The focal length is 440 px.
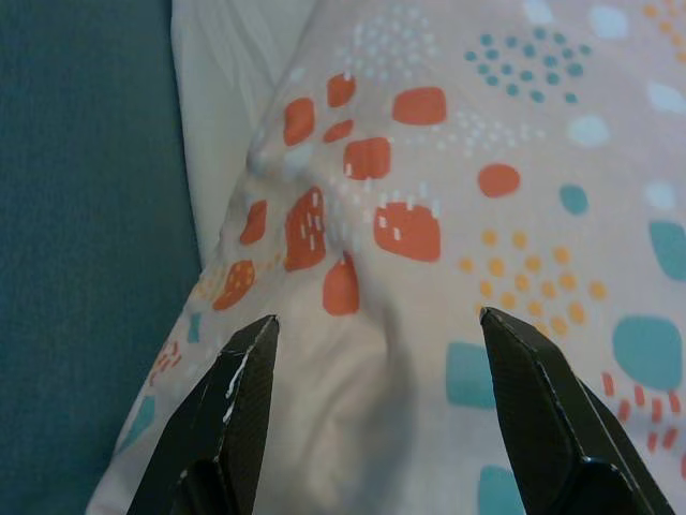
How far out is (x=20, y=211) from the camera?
234 millimetres

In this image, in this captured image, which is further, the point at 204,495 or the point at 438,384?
the point at 438,384

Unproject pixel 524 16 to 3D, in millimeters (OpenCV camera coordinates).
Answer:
(100, -133, 241)

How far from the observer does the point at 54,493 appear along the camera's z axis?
0.193 metres

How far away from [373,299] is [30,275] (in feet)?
0.587

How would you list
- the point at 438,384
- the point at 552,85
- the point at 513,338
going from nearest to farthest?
1. the point at 513,338
2. the point at 438,384
3. the point at 552,85

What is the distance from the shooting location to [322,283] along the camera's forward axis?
200 mm

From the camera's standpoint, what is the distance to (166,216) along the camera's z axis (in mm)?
390

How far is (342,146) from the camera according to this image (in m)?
0.235

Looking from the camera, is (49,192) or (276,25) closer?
(49,192)

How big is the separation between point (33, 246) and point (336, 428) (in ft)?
0.621

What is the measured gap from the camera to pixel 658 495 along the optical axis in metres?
0.063

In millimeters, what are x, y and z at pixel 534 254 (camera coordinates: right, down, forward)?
(82, 0, 188)

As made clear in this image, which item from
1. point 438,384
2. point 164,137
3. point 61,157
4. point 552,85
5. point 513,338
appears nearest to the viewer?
point 513,338

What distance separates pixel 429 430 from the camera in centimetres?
17.2

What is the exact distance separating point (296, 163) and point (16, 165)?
0.517 ft

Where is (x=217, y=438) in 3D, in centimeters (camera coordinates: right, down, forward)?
(-2.1, 3.0, 7.2)

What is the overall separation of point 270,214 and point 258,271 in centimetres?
3.7

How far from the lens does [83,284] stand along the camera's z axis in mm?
257

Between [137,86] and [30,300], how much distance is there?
306 mm

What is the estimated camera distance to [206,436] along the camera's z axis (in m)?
0.072

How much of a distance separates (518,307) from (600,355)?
0.035 metres
